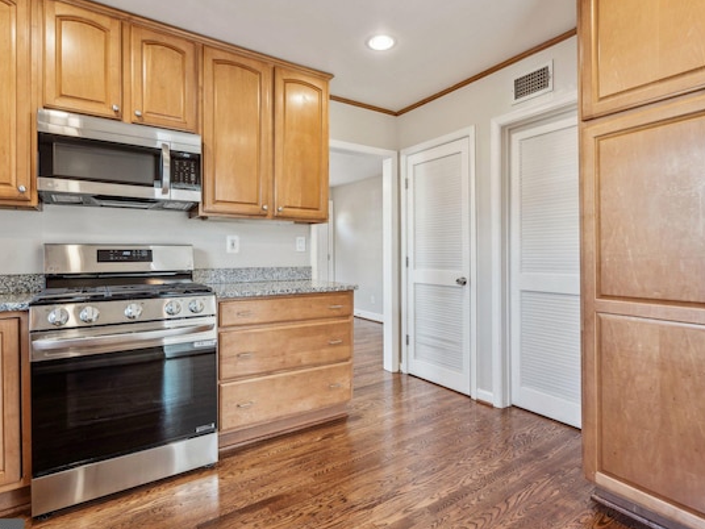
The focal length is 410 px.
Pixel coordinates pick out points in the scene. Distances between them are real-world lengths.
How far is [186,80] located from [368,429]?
234 cm

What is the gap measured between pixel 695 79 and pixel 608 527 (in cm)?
171

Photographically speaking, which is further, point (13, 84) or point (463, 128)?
point (463, 128)

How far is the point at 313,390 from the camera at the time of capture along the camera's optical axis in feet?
8.20

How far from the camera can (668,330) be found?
1.49 m

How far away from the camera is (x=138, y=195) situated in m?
2.14

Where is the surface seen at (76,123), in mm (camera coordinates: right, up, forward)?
(-1342, 688, 1992)

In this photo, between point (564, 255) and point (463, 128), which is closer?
point (564, 255)

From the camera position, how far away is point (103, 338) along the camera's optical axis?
5.94ft

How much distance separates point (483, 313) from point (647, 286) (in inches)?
57.8

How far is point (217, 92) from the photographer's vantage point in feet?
7.92

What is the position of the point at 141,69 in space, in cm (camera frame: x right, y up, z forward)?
(-113, 105, 220)

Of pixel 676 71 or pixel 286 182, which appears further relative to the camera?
pixel 286 182

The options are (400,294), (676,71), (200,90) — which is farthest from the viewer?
(400,294)

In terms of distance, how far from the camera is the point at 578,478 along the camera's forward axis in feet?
6.44

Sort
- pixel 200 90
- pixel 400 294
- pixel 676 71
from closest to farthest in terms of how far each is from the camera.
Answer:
pixel 676 71 < pixel 200 90 < pixel 400 294

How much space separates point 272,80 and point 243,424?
2.10 m

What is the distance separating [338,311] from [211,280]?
0.88 m

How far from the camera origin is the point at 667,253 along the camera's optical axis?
1.48 meters

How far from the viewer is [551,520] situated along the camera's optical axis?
1663mm

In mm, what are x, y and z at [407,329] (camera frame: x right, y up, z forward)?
(495, -592, 3685)

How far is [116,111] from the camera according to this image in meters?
2.12

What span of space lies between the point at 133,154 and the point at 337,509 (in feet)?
6.56
